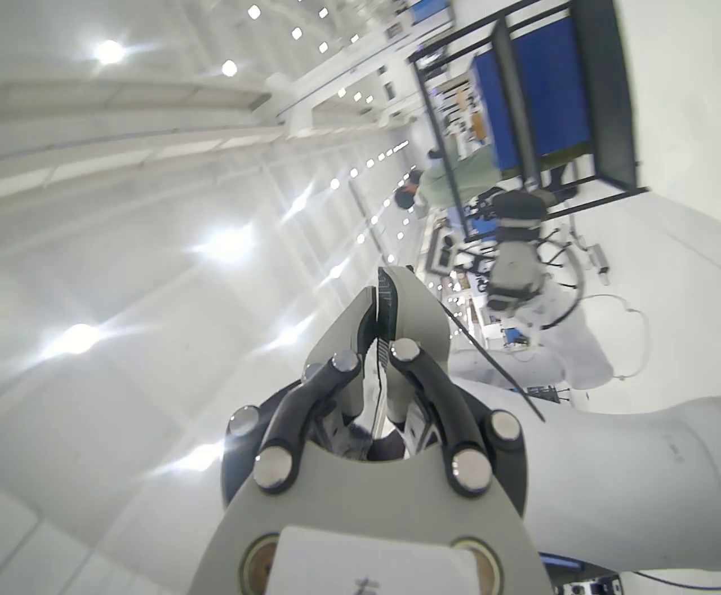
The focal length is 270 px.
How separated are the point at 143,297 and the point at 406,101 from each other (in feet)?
22.995

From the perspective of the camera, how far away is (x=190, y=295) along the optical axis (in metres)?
3.439

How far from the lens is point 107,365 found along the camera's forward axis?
2755 mm

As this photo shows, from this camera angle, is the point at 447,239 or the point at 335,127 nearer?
the point at 447,239

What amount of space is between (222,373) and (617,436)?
3.996 metres

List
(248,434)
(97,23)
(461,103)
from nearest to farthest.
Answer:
(248,434) < (97,23) < (461,103)

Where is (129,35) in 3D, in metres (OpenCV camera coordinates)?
(-2.833, -3.037, 2.831)

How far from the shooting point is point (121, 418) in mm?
2752

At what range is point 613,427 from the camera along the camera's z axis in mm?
392

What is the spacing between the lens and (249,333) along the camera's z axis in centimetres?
388.9

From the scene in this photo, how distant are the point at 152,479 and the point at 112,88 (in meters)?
4.522

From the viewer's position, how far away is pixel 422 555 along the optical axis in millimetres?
45

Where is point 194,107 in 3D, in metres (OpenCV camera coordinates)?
(-2.561, -2.724, 3.876)

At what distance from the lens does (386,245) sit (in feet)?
22.948

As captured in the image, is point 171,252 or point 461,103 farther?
point 461,103

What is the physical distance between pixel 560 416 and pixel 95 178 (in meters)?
4.557

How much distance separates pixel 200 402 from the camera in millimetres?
3303

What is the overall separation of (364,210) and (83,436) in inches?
239.28

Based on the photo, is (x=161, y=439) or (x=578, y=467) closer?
(x=578, y=467)

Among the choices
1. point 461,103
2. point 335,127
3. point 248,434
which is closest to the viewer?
point 248,434

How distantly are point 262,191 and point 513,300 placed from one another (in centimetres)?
488.8

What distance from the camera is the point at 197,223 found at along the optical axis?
366.9 cm

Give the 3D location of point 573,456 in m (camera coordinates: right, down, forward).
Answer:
(0.299, 0.242, 0.369)
